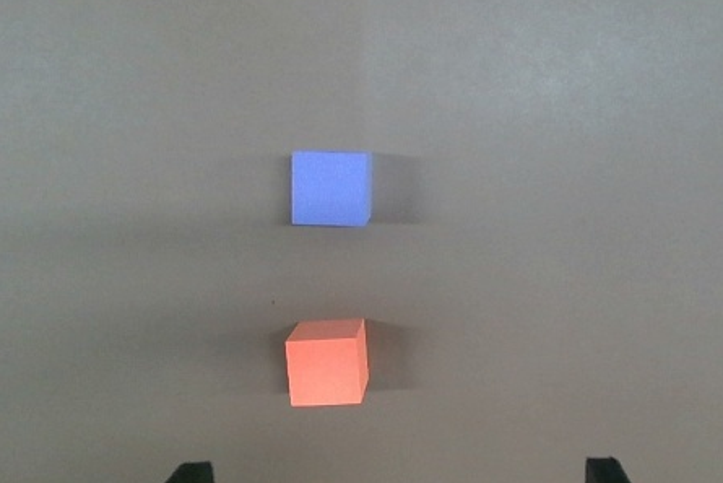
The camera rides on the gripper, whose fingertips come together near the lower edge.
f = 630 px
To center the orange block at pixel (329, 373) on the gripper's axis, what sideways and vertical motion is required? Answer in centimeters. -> 8.4 cm left, then 9.7 cm down
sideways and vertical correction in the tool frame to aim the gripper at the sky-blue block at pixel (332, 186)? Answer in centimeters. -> 7.6 cm left, then 6.4 cm up
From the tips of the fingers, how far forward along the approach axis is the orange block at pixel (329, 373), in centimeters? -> approx. 37.0 cm
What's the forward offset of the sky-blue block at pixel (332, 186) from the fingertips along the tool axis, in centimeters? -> approx. 35.9 cm
